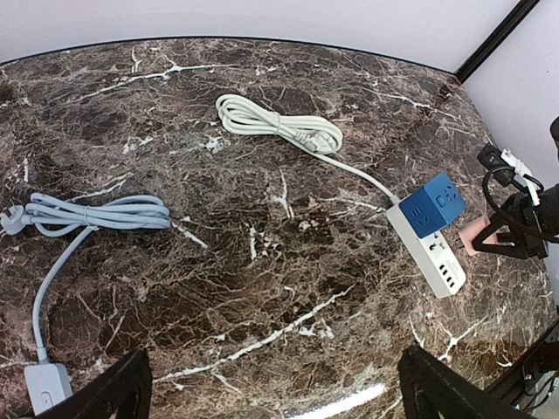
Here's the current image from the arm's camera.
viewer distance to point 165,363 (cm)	27.1
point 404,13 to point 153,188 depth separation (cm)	17.7
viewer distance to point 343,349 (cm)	32.4
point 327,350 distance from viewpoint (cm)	31.9
